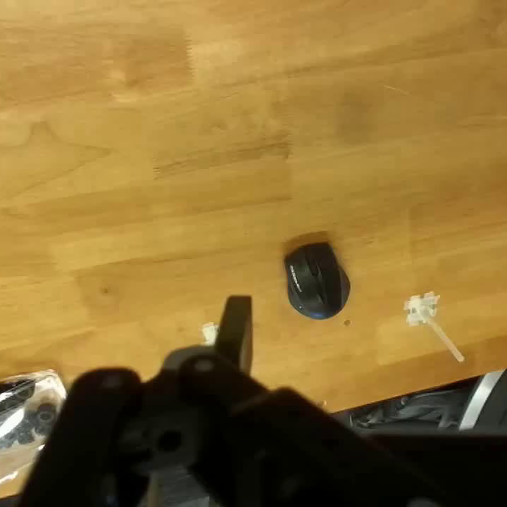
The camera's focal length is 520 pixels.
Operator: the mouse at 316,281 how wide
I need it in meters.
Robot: 0.069 m
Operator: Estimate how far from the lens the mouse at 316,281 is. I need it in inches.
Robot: 22.3 in
